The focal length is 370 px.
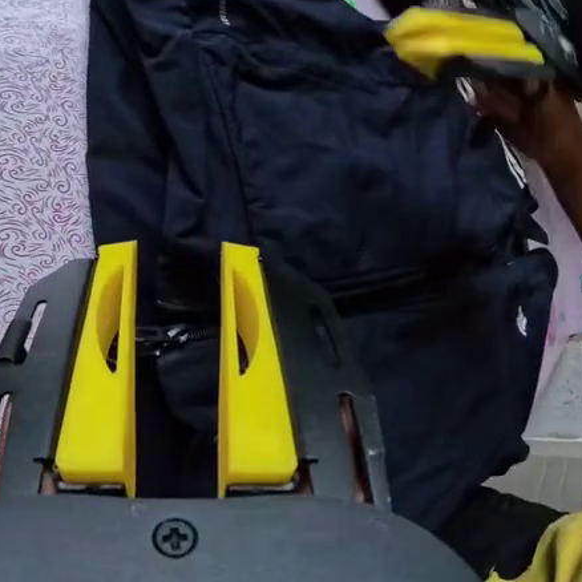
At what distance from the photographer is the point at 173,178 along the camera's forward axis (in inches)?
7.19

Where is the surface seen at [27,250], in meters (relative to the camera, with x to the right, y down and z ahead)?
(-0.123, -0.017, 0.145)

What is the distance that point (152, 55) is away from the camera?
0.589 feet

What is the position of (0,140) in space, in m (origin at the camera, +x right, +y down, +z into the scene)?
(-0.141, -0.074, 0.136)

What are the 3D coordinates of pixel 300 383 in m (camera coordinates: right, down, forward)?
(0.003, 0.020, 0.083)

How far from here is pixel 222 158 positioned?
20.7 cm

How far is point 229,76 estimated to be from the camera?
0.222 m

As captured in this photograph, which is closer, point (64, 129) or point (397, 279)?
point (64, 129)

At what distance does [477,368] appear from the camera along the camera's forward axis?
1.368ft

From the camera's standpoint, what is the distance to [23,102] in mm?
144

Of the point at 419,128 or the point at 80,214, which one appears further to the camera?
the point at 419,128

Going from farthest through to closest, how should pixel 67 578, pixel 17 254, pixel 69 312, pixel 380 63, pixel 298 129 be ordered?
pixel 380 63
pixel 298 129
pixel 17 254
pixel 69 312
pixel 67 578

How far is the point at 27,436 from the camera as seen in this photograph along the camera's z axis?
5.7 cm

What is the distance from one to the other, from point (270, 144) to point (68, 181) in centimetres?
13.1

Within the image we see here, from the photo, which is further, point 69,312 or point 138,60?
point 138,60

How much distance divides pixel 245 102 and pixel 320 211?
0.089 meters

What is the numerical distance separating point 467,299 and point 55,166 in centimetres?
41.0

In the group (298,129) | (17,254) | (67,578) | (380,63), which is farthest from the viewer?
(380,63)

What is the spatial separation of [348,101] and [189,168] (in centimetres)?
19.6

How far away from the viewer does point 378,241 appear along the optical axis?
0.283 metres

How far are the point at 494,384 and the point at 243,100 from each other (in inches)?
17.67

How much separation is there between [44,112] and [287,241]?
6.20 inches

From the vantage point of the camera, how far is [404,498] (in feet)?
0.991
